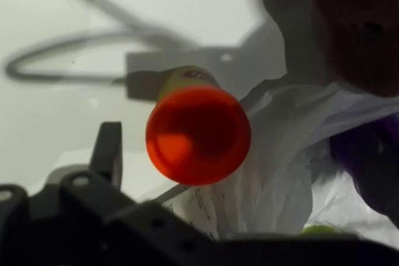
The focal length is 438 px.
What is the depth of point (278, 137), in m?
0.240
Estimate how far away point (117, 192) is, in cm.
11.1
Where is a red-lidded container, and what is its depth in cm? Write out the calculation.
Pixel: (198, 137)
Endpoints: (149, 116), (250, 139)
Apparent size = √((250 − 149)² + (139 − 116)²) = 104 px
True size ≈ 5.0 cm
Distance = focal length × true size ÷ apparent size = 438 × 5.0 ÷ 104 = 21.1 cm
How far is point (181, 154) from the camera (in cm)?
21.3
